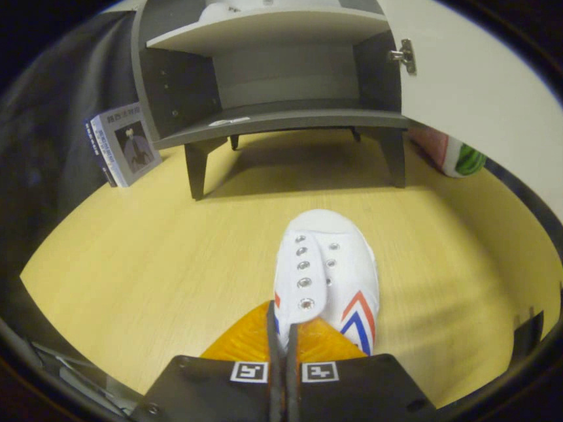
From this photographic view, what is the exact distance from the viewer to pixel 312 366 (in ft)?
0.205

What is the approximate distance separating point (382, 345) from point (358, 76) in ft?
1.892

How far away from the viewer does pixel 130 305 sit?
0.172 metres

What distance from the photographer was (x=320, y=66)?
1.272 ft

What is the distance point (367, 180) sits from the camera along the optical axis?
0.993 feet

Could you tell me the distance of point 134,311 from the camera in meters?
0.165

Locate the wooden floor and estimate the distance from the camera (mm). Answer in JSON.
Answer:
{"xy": [135, 260], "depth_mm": 228}

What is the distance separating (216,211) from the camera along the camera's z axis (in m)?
0.288

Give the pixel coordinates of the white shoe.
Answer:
[328,273]

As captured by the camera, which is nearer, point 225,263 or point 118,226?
point 225,263

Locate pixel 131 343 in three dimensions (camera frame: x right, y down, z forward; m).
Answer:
(-0.153, 0.150, 0.132)

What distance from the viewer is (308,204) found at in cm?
27.2

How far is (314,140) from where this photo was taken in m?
0.477

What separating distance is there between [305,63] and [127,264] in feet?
1.858

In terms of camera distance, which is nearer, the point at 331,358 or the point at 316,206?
the point at 331,358

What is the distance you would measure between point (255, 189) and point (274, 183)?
0.033m

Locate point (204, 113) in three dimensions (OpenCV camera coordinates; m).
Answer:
(-0.158, -0.234, 0.384)

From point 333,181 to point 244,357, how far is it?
283 mm

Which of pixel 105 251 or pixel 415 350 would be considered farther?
pixel 105 251
